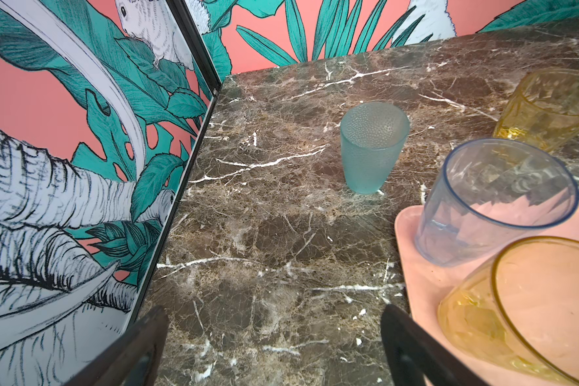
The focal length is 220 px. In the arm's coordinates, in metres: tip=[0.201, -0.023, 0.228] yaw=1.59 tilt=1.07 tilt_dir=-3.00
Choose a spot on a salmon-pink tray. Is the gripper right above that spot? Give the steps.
Salmon-pink tray: pixel (430, 281)
Going straight down, the gripper lands at: (307, 339)
Error right in the picture ≈ 0.157 m
Error up in the picture ≈ 0.054 m
Picture right, in the arm's axes = (cos(yaw), sin(yaw)) = (cos(1.59), sin(1.59)) = (-0.019, 1.000)
Picture up, in the arm's axes = (-sin(yaw), cos(yaw)) = (-1.000, -0.019)
Move = error right × picture right + error up × picture up = 0.157 × (-0.019, 1.000) + 0.054 × (-1.000, -0.019) = (-0.057, 0.156) m
Goal = tip + move = (0.201, -0.023) + (-0.057, 0.156) = (0.144, 0.133) m
Distance to move = √((-0.057)² + 0.156²) = 0.166 m
Lined up (within 0.02 m)? 0.166 ≥ 0.02, so no
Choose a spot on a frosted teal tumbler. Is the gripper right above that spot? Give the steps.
Frosted teal tumbler: pixel (375, 125)
Going straight down, the gripper lands at: (307, 339)
Error right in the picture ≈ 0.114 m
Error up in the picture ≈ 0.206 m
Picture right, in the arm's axes = (cos(yaw), sin(yaw)) = (cos(1.59), sin(1.59)) = (-0.019, 1.000)
Picture up, in the arm's axes = (-sin(yaw), cos(yaw)) = (-1.000, -0.019)
Move = error right × picture right + error up × picture up = 0.114 × (-0.019, 1.000) + 0.206 × (-1.000, -0.019) = (-0.208, 0.110) m
Goal = tip + move = (0.201, -0.023) + (-0.208, 0.110) = (-0.007, 0.087) m
Distance to move = √((-0.208)² + 0.110²) = 0.235 m
Lined up (within 0.02 m)? 0.235 ≥ 0.02, so no
